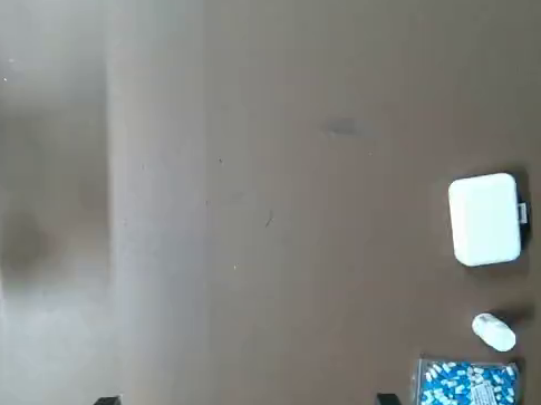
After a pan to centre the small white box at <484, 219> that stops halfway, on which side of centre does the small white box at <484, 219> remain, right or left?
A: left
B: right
B: right
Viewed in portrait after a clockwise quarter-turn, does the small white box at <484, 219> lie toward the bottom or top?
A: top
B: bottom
B: bottom
